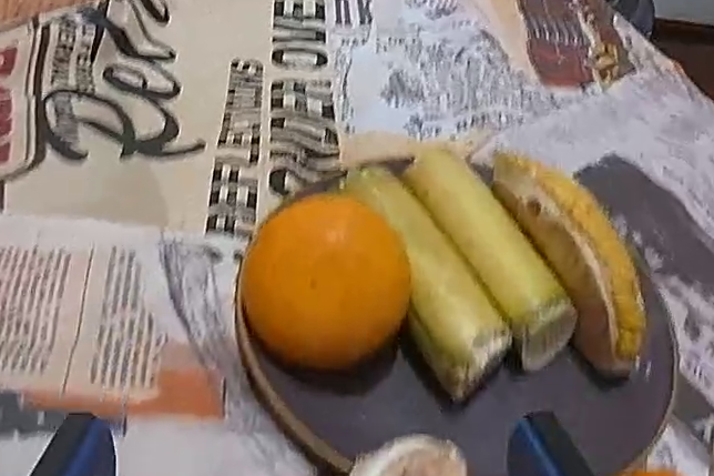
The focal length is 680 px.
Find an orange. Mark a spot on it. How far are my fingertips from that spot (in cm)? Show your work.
Where the fingertips would meet: pixel (313, 425), depth ≈ 13.1 cm
Orange: pixel (327, 270), depth ≈ 24.2 cm
Ahead = object depth − fingertip depth = 24.2 − 13.1 = 11.1 cm
Right of the fingertips ≈ 0.5 cm
Down from the fingertips ≈ -2.7 cm
Straight-line distance = √(ahead² + right² + down²) = √(11.1² + 0.5² + (-2.7)²) = 11.4 cm
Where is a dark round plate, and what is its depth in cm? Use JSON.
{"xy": [340, 415], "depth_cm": 25.3}
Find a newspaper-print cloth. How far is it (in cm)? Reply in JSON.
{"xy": [186, 54], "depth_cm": 47.8}
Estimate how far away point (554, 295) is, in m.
0.270
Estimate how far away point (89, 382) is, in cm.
24.7
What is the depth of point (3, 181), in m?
0.318
